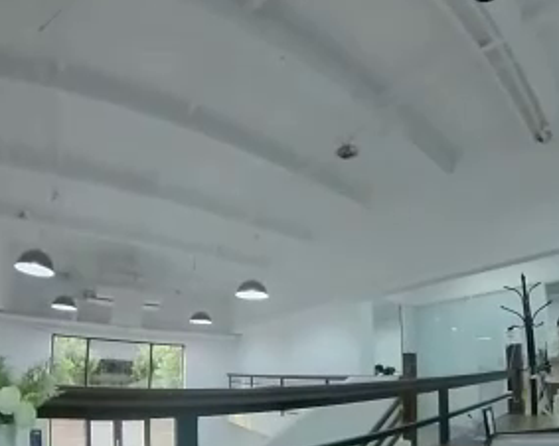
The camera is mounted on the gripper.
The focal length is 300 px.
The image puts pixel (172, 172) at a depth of 4.39 meters.
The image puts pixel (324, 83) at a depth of 2.96 meters.
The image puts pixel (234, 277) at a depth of 6.53 meters.
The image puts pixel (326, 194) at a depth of 4.69 meters.
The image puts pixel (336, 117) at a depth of 3.41 meters.
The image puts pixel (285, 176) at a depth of 4.38 meters.
